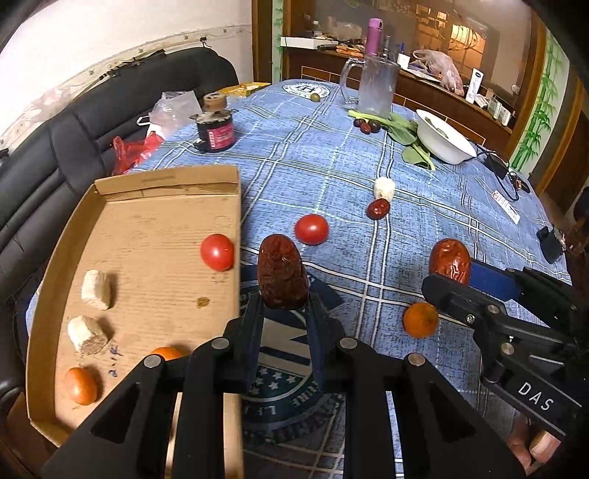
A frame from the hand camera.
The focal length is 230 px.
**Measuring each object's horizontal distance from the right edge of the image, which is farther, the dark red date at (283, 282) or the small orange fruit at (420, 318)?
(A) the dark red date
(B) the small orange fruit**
(A)

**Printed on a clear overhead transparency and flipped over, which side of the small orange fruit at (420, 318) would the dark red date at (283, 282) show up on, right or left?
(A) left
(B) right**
(B)

